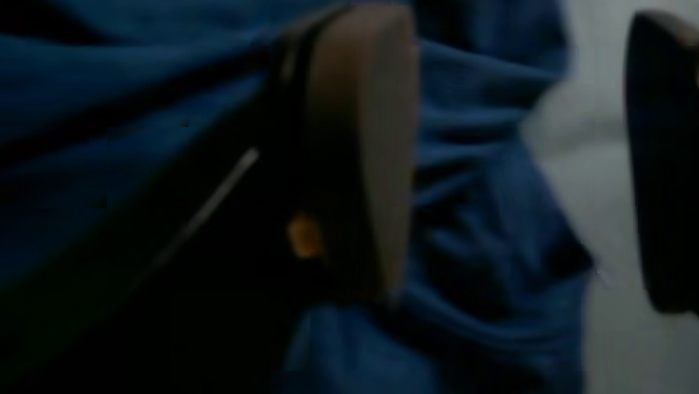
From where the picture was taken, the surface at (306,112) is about 86 millimetres away.
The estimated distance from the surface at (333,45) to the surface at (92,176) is 124 millimetres.
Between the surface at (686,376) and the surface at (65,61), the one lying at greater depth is the surface at (686,376).
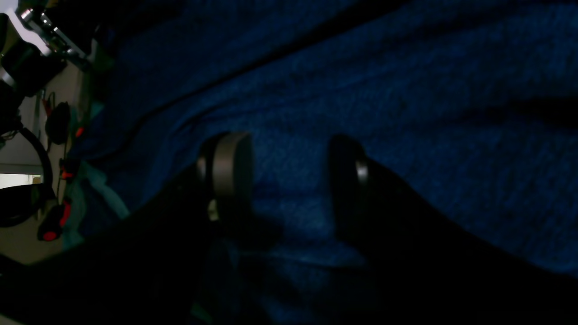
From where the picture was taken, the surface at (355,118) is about 115 millimetres away.
